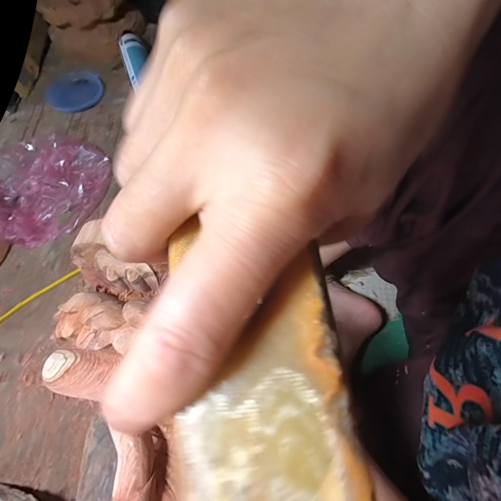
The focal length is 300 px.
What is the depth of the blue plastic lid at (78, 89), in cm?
75.3
